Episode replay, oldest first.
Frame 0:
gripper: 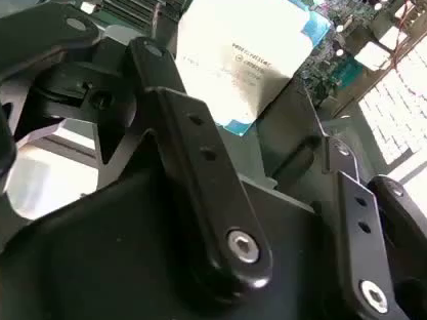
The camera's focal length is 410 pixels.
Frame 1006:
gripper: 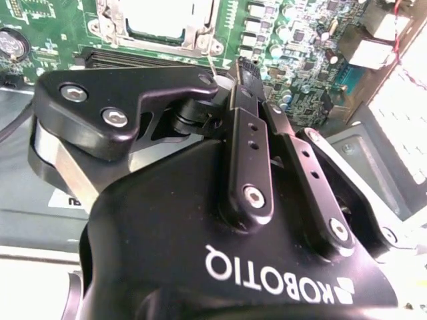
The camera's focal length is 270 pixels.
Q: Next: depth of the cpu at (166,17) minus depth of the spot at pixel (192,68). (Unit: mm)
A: ~76 mm
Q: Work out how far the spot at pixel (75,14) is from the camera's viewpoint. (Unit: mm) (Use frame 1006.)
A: ~190 mm
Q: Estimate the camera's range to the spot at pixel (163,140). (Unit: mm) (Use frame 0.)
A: ~78 mm
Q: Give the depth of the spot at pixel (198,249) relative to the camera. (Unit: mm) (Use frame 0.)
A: ~61 mm
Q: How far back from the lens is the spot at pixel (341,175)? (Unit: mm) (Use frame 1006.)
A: ~98 mm
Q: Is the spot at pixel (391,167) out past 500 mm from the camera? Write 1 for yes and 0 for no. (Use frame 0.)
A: 0
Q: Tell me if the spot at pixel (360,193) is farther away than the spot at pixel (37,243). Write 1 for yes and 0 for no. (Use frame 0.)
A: 1
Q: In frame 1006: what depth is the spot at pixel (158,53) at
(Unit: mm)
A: ~209 mm
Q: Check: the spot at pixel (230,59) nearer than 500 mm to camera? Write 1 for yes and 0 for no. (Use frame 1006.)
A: 1
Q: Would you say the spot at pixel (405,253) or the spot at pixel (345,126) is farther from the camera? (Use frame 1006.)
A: The spot at pixel (345,126)
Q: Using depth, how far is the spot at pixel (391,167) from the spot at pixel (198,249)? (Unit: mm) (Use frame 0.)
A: ~260 mm
